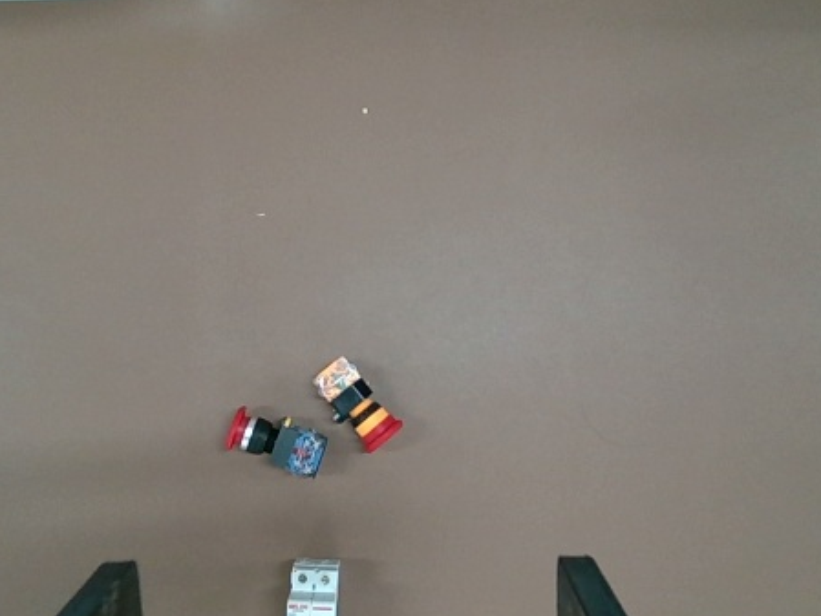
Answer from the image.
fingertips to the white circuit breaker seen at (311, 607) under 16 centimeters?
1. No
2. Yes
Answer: 1.
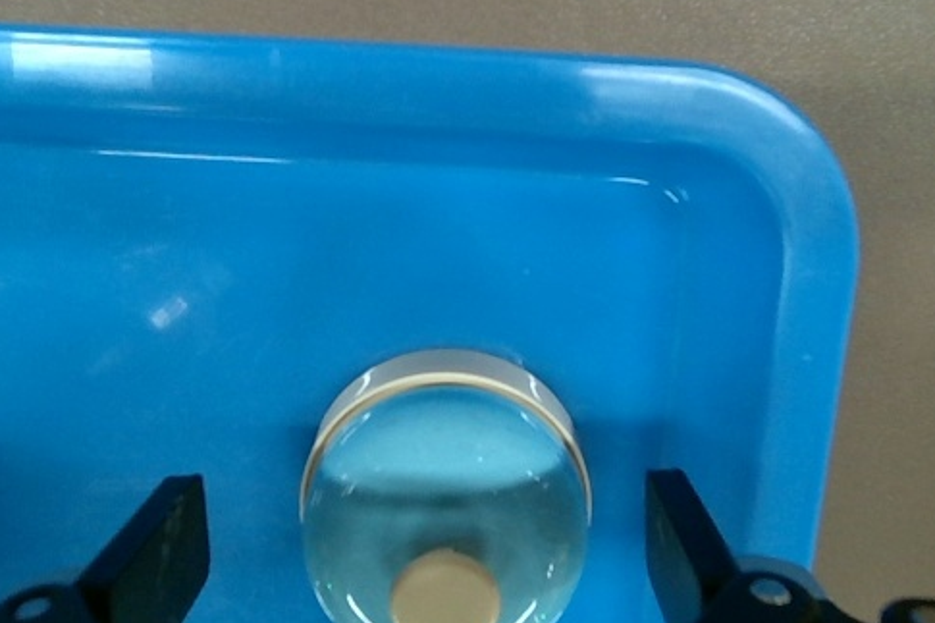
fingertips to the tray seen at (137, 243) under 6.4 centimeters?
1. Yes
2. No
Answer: 2.
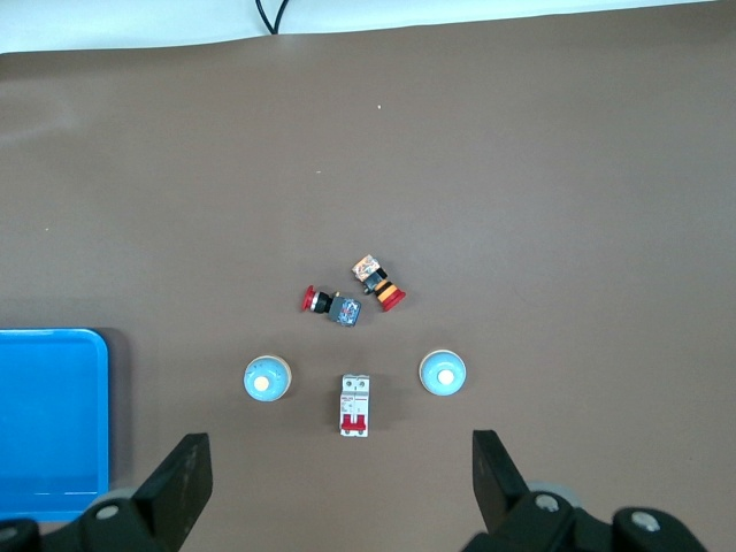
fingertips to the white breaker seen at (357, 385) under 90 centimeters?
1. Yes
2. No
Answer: 1.
